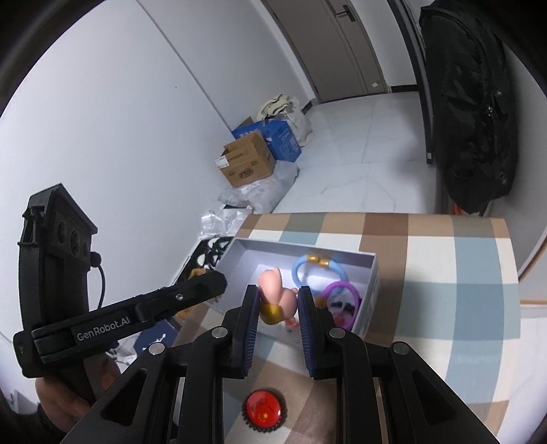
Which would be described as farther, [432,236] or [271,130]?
[271,130]

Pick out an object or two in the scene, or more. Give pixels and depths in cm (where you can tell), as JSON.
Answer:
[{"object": "grey open box", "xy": [373, 273], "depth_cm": 16.4}, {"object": "blue ring", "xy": [308, 265]}, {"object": "red badge", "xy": [264, 409], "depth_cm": 15.8}, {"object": "purple ring", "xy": [342, 290]}]

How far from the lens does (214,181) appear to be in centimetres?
117.1

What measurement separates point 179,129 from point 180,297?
1.133m

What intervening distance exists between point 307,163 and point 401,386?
4.426 ft

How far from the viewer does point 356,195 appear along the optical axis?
92.4 centimetres

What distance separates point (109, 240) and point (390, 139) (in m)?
1.614

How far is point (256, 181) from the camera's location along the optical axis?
1.139 metres

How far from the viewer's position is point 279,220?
0.360m

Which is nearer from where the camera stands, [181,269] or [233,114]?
[181,269]

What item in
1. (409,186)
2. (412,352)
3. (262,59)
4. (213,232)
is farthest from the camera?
(262,59)

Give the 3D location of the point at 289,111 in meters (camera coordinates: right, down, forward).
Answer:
(0.068, -0.861, 1.252)

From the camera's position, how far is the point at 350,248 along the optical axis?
26.2cm

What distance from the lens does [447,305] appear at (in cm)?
15.5

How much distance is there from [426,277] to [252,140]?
1.021 m

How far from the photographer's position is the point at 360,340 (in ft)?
0.237

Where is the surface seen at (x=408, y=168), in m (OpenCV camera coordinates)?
(0.641, -0.346, 0.870)

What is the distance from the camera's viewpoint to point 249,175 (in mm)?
1122
